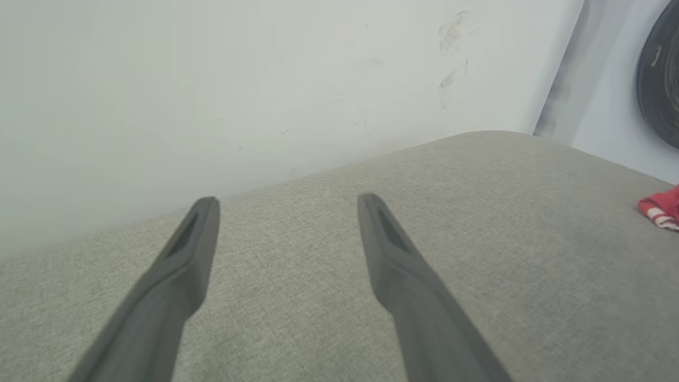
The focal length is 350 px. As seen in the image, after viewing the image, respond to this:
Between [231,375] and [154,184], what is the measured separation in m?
0.323

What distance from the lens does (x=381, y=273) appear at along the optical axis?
0.284 ft

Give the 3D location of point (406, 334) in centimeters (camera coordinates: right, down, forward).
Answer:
(1.4, 3.0, 7.6)

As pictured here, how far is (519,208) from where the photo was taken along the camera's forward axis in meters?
0.308

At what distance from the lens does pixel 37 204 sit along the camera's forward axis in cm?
33.5

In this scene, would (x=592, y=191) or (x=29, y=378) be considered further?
(x=592, y=191)

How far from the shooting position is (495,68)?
75.8 cm

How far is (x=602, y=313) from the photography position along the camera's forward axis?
0.212 metres

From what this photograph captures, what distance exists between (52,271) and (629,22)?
110.0cm

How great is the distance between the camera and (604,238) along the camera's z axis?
28.2 cm

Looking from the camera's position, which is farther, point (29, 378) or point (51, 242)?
point (51, 242)

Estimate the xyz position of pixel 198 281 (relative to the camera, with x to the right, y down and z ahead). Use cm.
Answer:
(-3.1, 2.0, 7.6)

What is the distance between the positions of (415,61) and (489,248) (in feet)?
1.449

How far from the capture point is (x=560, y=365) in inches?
7.00

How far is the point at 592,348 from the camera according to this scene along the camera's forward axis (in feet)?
0.619

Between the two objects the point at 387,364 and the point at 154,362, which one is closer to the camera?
the point at 154,362

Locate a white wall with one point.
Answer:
[136,77]

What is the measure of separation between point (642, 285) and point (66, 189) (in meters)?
0.502
